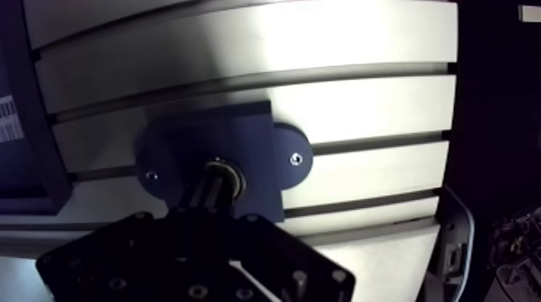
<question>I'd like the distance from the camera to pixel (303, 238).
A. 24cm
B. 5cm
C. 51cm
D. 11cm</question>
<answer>A</answer>
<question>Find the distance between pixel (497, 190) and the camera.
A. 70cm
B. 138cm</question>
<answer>B</answer>
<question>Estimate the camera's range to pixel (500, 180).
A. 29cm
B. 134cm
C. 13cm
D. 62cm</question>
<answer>B</answer>
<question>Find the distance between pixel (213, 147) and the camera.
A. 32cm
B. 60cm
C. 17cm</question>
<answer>C</answer>
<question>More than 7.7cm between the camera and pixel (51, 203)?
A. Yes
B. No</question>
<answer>A</answer>
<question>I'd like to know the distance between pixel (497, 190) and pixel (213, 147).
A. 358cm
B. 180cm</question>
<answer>B</answer>
